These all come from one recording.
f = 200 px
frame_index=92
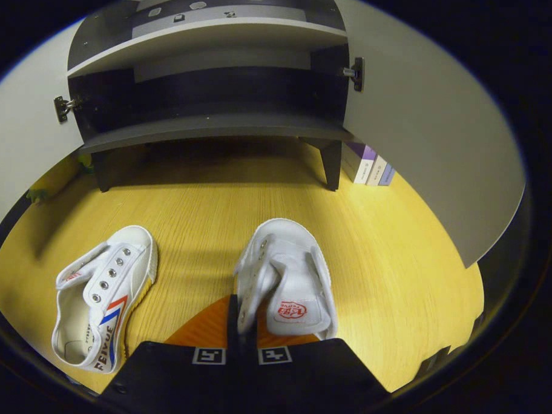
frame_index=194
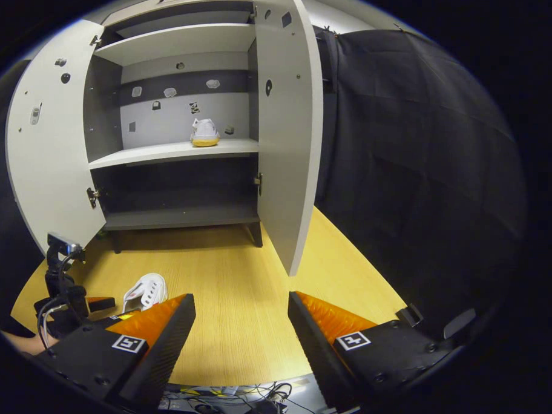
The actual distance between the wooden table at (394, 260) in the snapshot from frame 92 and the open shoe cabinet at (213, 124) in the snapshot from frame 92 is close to 34.8 cm.
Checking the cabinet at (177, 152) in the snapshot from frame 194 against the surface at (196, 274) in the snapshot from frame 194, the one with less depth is the cabinet at (177, 152) in the snapshot from frame 194.
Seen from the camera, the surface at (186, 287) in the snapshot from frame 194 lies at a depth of 40.4 cm.
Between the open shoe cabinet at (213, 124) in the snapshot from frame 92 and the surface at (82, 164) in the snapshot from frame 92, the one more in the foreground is the open shoe cabinet at (213, 124) in the snapshot from frame 92.
